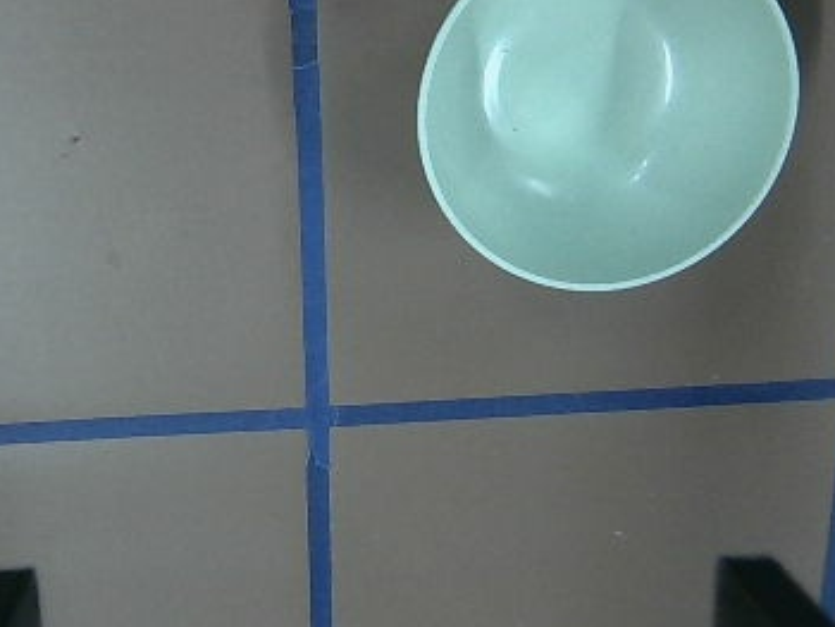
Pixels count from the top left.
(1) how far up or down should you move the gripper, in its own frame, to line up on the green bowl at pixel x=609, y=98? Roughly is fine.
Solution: Up 6 cm.
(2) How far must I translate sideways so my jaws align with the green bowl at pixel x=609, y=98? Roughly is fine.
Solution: Right 11 cm.
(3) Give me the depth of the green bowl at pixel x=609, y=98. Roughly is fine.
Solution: About 44 cm.
